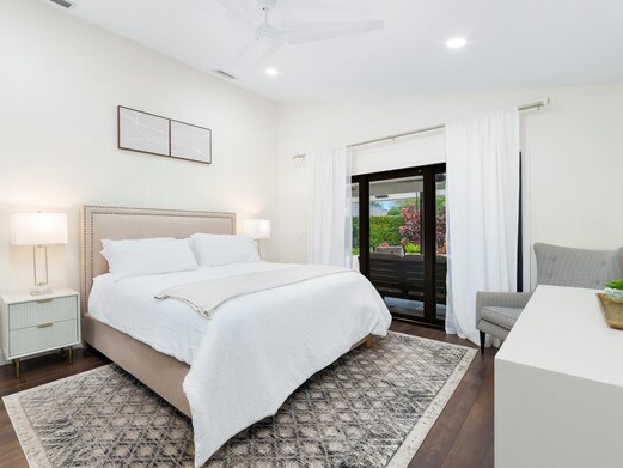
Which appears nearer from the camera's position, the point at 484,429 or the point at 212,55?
the point at 484,429

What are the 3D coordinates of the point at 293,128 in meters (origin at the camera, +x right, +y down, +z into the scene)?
(-0.30, -1.63, 5.32)

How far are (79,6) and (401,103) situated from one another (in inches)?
139

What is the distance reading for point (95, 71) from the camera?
3.31 meters

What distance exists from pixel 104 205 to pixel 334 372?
2.80 metres

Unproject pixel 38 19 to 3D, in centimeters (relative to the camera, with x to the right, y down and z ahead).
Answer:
(-247, -193, 292)

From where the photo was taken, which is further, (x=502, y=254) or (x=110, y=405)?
(x=502, y=254)

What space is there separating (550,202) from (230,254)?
3307 mm

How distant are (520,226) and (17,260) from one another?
4813 millimetres

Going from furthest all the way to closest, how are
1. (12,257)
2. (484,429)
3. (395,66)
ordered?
(395,66) → (12,257) → (484,429)

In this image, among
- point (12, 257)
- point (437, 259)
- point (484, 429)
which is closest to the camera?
point (484, 429)

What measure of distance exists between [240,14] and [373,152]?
2489mm

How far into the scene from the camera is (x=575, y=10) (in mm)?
2343

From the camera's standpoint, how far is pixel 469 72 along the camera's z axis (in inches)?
134

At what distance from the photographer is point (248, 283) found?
2459 millimetres

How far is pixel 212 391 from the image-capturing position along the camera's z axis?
1701 millimetres

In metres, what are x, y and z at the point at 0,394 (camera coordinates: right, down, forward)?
(-2.23, 1.15, 2.25)

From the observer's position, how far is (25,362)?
2.82m

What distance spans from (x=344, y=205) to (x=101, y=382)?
11.1 feet

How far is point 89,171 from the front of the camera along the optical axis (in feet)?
10.7

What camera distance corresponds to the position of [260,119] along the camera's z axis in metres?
5.15

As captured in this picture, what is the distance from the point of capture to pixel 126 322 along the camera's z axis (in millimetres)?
2375

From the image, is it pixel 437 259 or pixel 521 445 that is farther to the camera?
pixel 437 259
